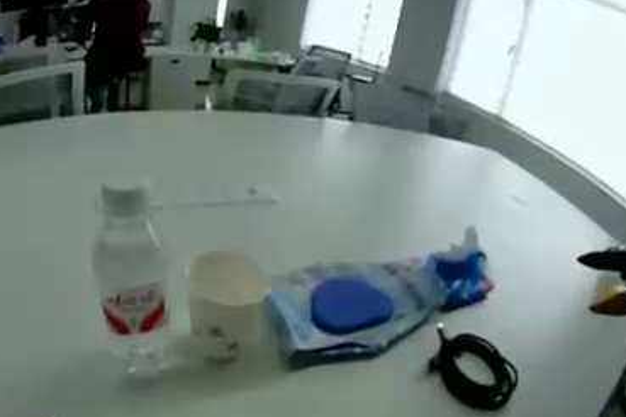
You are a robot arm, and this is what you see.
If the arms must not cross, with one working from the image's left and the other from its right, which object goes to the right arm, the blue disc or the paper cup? the blue disc
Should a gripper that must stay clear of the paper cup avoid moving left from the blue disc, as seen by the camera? yes
